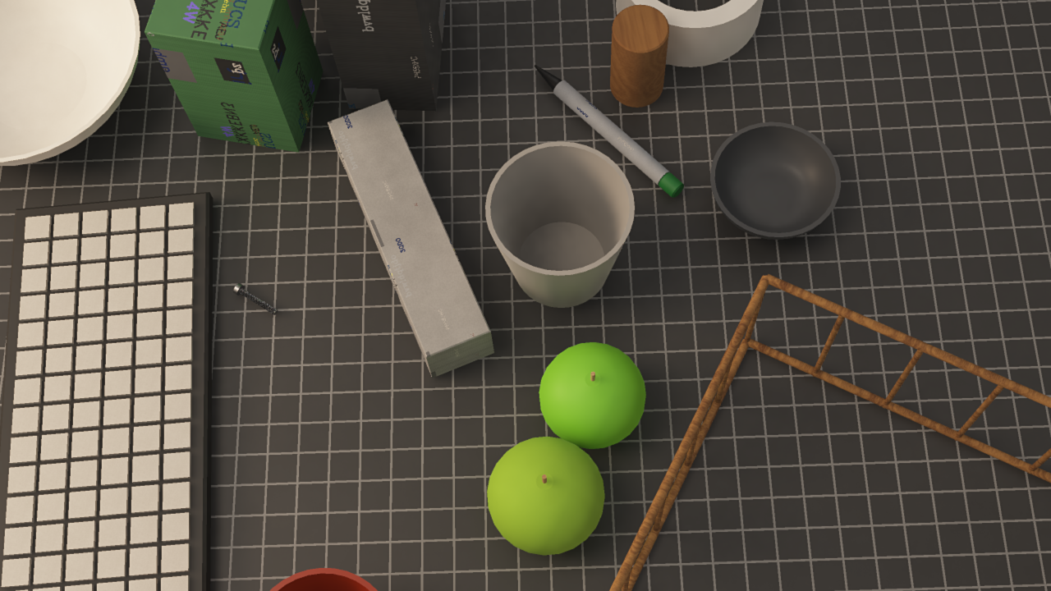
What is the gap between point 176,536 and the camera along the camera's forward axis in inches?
32.38

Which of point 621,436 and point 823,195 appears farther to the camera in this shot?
point 823,195

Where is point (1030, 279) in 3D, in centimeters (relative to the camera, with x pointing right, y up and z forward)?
(32.4, 1.0, 88.5)

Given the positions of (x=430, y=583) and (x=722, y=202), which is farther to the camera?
(x=722, y=202)

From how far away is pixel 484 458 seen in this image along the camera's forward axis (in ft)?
2.794

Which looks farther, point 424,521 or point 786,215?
point 786,215

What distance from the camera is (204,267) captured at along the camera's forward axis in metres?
0.894

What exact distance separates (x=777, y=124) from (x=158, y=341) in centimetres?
42.3

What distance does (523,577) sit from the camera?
0.822 meters

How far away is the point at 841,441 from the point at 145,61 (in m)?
0.543

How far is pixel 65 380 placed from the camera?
863 millimetres

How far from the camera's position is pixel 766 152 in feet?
3.005

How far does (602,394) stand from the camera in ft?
2.637

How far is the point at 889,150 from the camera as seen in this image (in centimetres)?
92.4

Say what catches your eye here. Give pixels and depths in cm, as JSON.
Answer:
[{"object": "cylinder", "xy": [638, 55], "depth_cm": 88.3}, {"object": "cup", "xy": [560, 220], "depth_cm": 90.6}]

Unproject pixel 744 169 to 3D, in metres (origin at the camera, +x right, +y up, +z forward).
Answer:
(0.146, 0.084, 0.916)

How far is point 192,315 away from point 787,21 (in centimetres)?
45.5

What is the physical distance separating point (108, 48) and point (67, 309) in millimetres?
199
